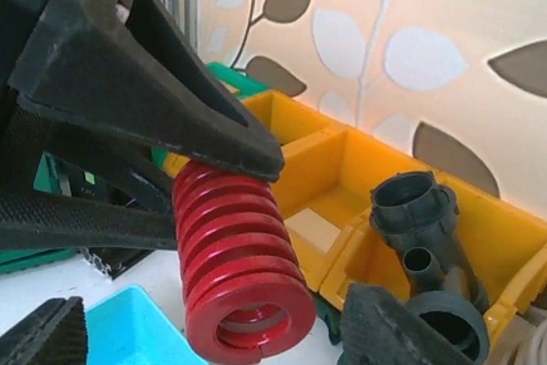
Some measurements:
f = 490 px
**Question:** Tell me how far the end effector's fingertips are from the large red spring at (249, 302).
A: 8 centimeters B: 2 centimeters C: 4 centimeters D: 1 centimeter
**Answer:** D

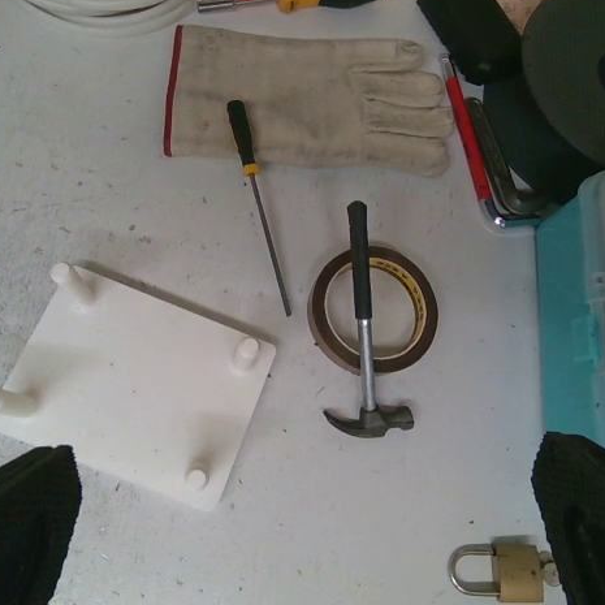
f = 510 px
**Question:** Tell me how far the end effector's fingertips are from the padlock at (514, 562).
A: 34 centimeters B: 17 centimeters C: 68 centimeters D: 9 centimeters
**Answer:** A

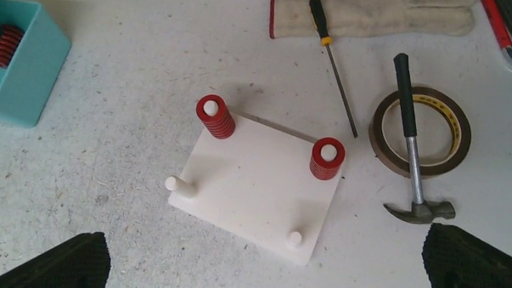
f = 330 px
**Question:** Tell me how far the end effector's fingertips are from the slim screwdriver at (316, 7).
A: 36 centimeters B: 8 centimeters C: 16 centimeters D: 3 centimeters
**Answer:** A

